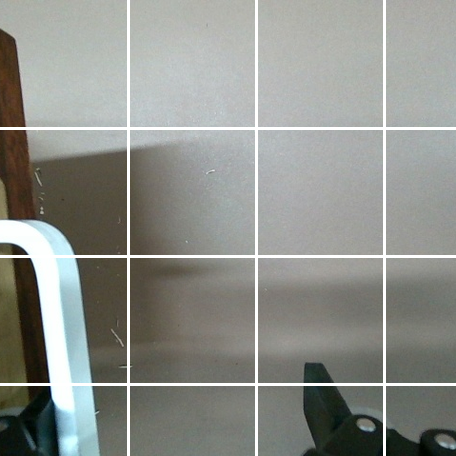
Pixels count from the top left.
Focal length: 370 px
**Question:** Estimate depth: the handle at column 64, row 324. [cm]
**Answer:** ~11.6 cm.

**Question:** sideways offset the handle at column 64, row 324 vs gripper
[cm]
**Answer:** Left by 3.9 cm.

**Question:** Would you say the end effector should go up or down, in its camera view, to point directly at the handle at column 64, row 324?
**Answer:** Up.

